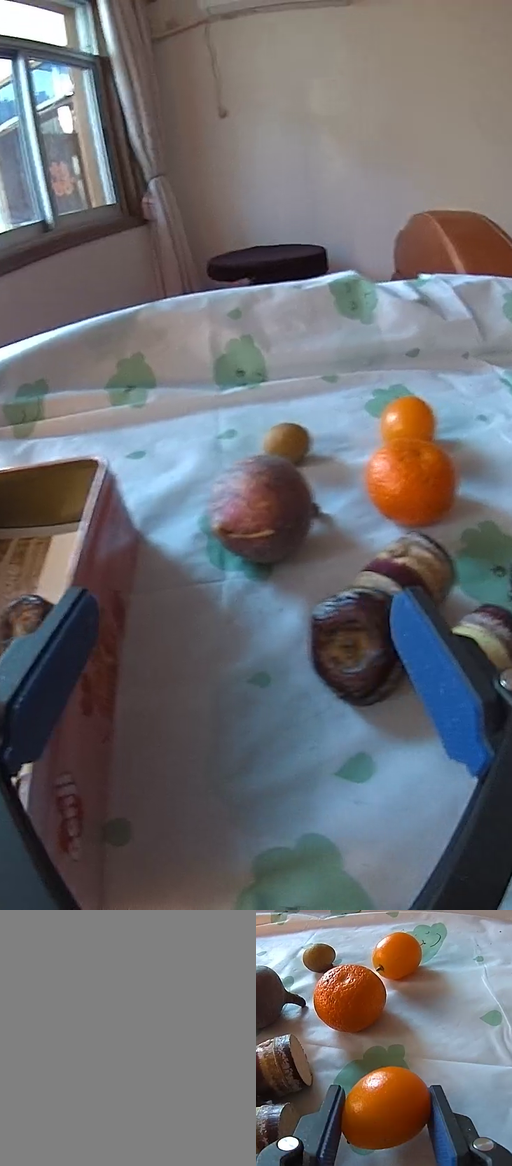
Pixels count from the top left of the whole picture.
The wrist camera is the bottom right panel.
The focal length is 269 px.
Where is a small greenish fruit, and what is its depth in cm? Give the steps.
Location: (319, 957)
Edge pixels: (315, 972), (322, 943)
Apparent size = sqrt((322 - 315)^2 + (972 - 943)^2) = 30 px
Real size: about 2.7 cm
Depth = focal length * real size / apparent size = 269 * 2.7 / 30 = 24.2 cm
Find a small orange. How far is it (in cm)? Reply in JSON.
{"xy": [387, 1107], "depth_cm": 9.9}
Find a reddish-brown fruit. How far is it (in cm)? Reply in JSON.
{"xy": [258, 997], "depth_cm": 17.2}
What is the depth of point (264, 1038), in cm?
18.9
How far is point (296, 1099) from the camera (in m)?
0.148
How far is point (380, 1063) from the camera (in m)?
0.156
